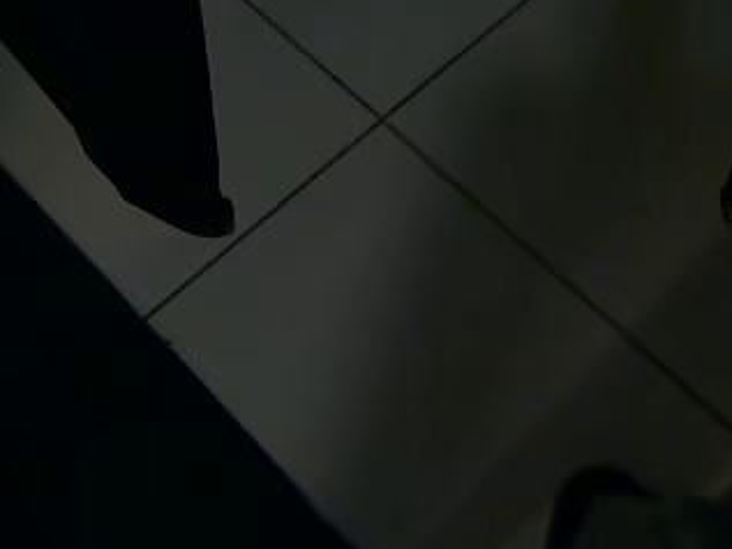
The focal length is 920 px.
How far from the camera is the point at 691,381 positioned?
1.954 feet

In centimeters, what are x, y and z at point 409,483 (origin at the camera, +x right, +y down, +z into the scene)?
(2.9, 13.7, 59.3)

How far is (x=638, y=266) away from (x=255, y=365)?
27.5 cm

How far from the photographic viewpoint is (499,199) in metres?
0.67

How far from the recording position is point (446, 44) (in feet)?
2.39

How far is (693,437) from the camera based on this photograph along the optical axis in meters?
0.58

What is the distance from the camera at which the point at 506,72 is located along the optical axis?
0.71 meters

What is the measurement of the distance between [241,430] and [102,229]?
0.19 meters

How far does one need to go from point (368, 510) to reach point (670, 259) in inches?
10.65

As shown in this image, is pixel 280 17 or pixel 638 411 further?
pixel 280 17

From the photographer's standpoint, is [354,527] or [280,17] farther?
[280,17]

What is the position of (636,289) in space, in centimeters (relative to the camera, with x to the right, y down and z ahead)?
(18.6, 1.1, 62.7)

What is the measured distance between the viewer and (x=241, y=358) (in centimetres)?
64.1

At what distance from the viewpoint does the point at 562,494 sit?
0.58 meters

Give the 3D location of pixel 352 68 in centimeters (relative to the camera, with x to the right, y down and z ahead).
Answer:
(-1.0, -16.1, 72.9)

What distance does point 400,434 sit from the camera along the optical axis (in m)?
0.61

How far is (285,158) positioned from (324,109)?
1.98 inches

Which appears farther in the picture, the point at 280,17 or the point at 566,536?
the point at 280,17

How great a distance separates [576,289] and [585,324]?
0.086 feet

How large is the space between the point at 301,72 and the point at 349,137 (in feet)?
0.24

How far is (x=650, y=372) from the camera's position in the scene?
0.60 meters
